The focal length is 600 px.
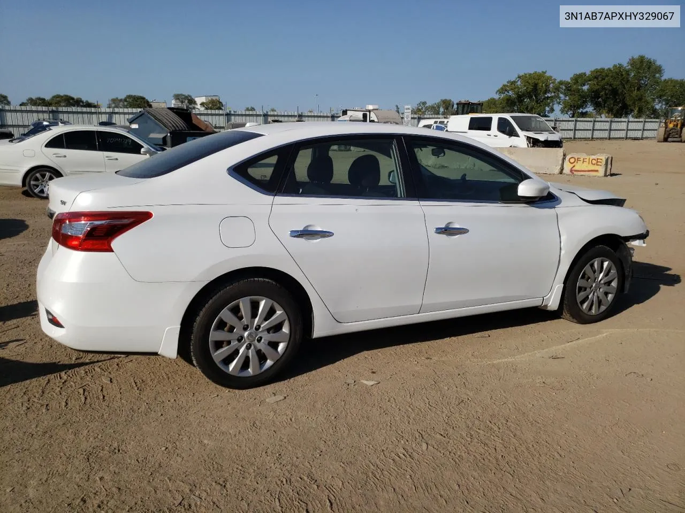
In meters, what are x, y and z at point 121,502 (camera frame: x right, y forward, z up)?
(-1.03, 2.79, -1.14)

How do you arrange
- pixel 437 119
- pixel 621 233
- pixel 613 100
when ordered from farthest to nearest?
pixel 613 100 → pixel 437 119 → pixel 621 233

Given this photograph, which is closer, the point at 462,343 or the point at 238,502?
the point at 238,502

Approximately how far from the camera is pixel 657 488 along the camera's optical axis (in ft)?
9.89

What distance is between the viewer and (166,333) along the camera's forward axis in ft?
12.0

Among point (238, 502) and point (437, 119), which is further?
point (437, 119)

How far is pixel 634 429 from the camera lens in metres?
3.56

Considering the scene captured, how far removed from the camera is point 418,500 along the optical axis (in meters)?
2.88

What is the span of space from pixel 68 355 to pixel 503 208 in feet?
11.4

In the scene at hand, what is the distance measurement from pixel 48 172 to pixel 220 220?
10.3 m

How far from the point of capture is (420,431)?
3.49m

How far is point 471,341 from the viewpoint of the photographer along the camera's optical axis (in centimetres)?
492

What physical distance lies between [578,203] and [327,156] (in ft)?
7.69

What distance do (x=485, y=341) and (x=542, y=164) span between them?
17.5 meters

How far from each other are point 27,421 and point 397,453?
2.15m

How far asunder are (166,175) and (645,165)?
24.7 meters

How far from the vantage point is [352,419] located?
11.9 feet

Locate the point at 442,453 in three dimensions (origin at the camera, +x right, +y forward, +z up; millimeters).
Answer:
(547, 3277, -1076)

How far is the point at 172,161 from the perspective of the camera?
407 cm

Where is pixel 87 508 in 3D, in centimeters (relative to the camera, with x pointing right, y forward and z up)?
(-116, 274, -115)

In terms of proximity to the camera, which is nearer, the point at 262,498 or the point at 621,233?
the point at 262,498

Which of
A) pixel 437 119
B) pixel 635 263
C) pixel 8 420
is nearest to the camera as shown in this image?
pixel 8 420

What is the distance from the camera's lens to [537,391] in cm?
402
